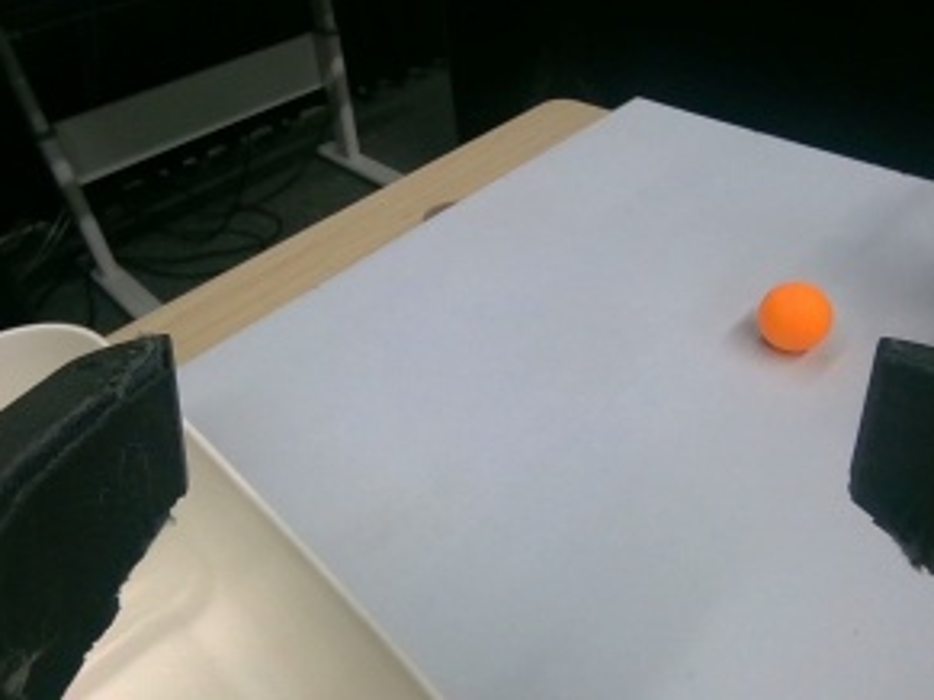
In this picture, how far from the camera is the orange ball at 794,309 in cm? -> Approximately 38.9 centimeters.
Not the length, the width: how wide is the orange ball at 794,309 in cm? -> Approximately 3.9 centimeters.
